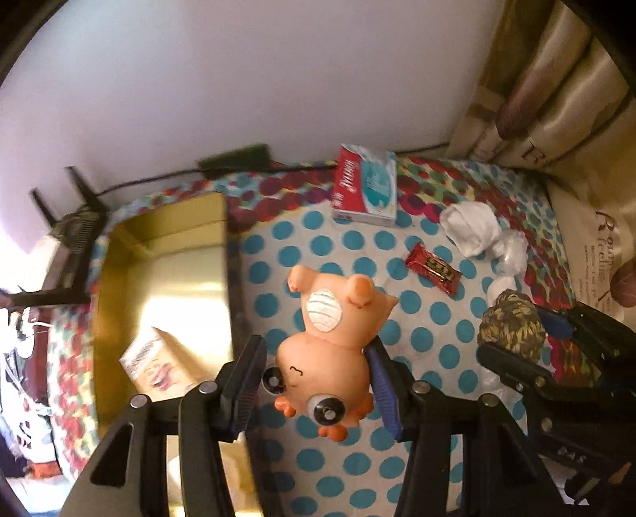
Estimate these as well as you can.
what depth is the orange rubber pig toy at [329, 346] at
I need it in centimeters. 10.1
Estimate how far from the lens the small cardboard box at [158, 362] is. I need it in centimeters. 16.5
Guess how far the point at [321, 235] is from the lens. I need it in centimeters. 25.3
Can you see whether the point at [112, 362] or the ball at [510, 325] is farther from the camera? point at [112, 362]
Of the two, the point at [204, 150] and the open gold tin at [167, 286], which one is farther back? point at [204, 150]
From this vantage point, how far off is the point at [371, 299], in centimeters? 9.6
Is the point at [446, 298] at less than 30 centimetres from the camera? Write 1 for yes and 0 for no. 1
